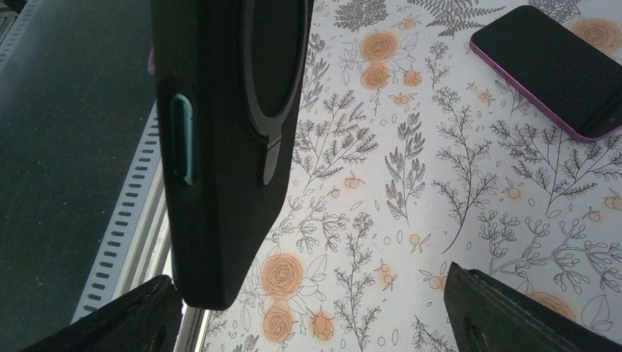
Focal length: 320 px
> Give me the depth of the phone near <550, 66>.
0.278 m
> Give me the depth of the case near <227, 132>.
0.071 m
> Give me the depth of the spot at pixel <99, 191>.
0.369 m
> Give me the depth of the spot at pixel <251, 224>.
0.095 m
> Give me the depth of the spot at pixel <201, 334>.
0.284 m
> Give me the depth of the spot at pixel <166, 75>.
0.060 m
